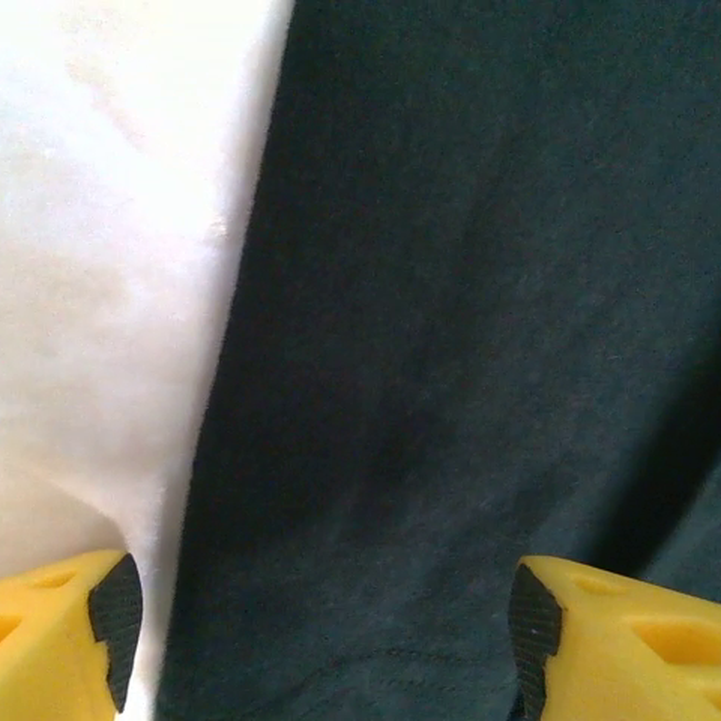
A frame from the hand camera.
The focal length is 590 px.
does the gripper need to shift right to line up with the black cloth at [481, 332] Yes
Advance the TCP 2 centimeters along its approach direction: would it remain short of the black cloth at [481, 332]? Yes
